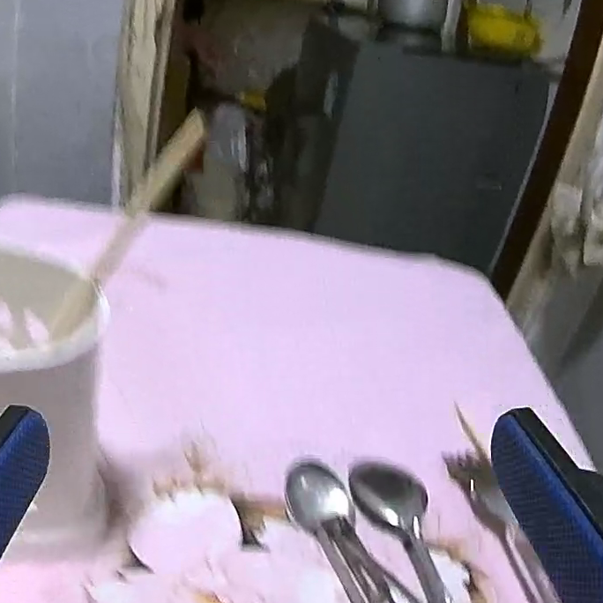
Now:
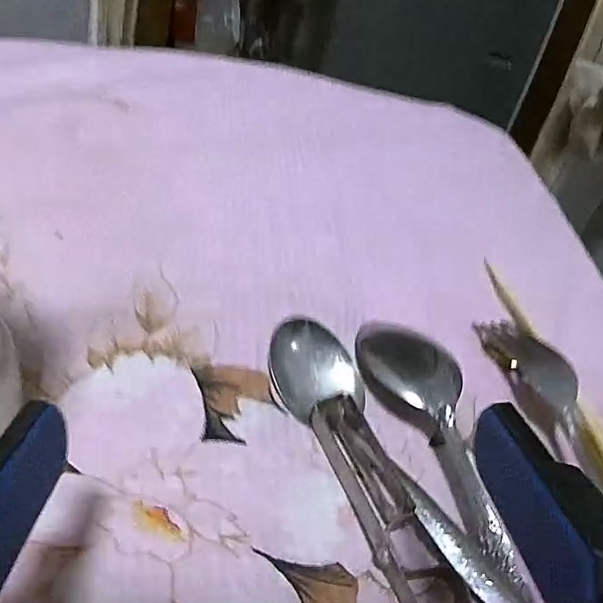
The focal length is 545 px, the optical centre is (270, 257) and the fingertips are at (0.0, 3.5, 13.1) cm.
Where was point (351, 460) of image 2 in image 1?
[345, 559]
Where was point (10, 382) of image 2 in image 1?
[101, 510]
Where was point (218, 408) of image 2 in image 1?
[250, 524]
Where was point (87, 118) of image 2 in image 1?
[136, 294]
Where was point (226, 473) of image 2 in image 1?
[257, 570]
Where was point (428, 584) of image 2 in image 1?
out of view
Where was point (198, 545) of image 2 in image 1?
out of view
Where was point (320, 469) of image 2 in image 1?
[323, 566]
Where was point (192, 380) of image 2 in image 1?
[231, 506]
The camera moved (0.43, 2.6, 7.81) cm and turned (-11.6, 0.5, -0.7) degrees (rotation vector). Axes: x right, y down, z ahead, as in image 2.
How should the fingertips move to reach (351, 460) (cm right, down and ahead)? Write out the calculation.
In image 1: (345, 559)
Lens distortion: too large to triangulate
Depth by eye ≈ 17.2 cm
Right of the camera ≈ 2.7 cm
Down from the camera ≈ 6.8 cm
Offset = (right, down, depth) - fingertips = (2.7, 6.8, 17.2) - (0.0, 3.5, 13.1) = (2.7, 3.3, 4.1) cm
Between the fingers? no
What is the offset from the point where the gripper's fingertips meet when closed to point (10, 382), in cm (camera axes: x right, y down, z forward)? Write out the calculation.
In image 1: (101, 510)
Lens distortion: noticeable, but triangulation still works here
Without the rotation = (101, 510) rotated by (11.6, -0.5, 0.7) degrees = (105, 384)
Parallax in x = 105 - 10 = 95 px
Pixels from centre = 105 - 270 = -165 px
Depth = (focal length * move right - pixels from centre * move ahead) / parallax = (545 * 0.43 - (-165) * 7.81) / 95 = (234.35 - (-1288.65)) / 95 = 1523 / 95 = 16.0 cm
Right of the camera ≈ -8.5 cm
Down from the camera ≈ 4.1 cm
Offset = (right, down, depth) - fingertips = (-8.5, 4.1, 16.0) - (0.0, 3.5, 13.1) = (-8.5, 0.6, 2.9) cm
Between the fingers? no
